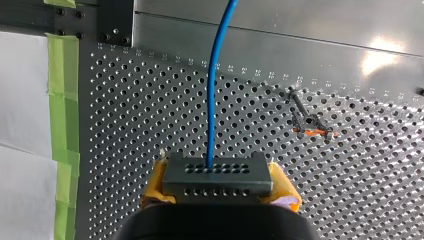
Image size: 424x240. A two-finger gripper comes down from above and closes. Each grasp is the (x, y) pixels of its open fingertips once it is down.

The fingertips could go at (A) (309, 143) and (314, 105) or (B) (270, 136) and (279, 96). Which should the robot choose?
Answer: A

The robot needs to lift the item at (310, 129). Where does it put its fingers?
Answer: [[308, 138], [309, 111]]

